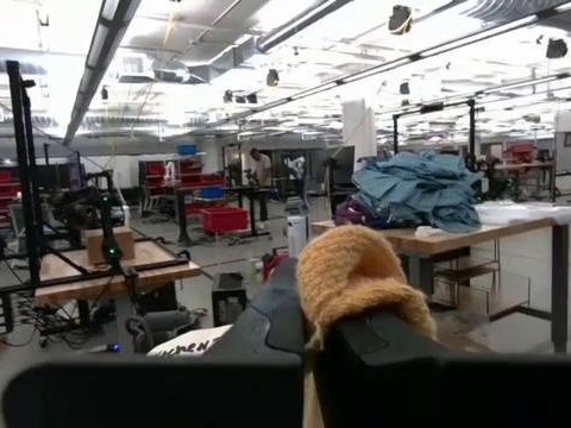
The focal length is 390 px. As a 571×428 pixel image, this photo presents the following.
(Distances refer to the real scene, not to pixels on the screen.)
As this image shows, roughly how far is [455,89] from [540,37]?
1145 millimetres

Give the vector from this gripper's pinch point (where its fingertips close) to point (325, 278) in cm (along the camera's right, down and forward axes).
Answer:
(0.5, -0.5, -2.9)

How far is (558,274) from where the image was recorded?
2.276 meters

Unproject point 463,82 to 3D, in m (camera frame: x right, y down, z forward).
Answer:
(2.458, -1.826, 5.519)

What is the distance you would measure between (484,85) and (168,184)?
15.462 feet

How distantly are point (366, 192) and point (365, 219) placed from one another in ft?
0.504

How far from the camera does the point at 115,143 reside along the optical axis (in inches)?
217.08

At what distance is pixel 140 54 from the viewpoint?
202.34 inches

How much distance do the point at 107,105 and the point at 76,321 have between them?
3514 millimetres

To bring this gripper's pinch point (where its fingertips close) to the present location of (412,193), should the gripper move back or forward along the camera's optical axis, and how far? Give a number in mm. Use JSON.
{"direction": "forward", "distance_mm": 1661}

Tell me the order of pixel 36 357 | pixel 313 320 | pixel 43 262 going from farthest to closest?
pixel 36 357 > pixel 43 262 > pixel 313 320

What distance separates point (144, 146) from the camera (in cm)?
565.6

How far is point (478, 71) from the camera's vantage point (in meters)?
5.471

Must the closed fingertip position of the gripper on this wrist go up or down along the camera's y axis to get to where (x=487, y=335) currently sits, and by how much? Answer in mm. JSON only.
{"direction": "down", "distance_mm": 647}

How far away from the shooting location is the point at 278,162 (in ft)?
19.090

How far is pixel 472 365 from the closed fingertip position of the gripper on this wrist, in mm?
75

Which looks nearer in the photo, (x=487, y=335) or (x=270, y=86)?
(x=487, y=335)

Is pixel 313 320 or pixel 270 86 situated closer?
pixel 313 320

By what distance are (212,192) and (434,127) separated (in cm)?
322.4

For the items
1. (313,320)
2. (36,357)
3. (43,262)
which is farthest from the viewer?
(36,357)

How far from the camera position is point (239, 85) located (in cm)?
574.4

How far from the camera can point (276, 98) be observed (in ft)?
19.061

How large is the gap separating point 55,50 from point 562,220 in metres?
5.232

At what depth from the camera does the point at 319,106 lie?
5.848 meters

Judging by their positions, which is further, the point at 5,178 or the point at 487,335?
the point at 5,178

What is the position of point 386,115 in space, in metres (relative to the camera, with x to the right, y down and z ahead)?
(1.446, -1.424, 5.710)

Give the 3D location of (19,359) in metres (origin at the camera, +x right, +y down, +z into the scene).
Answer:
(-1.878, 1.030, 2.582)
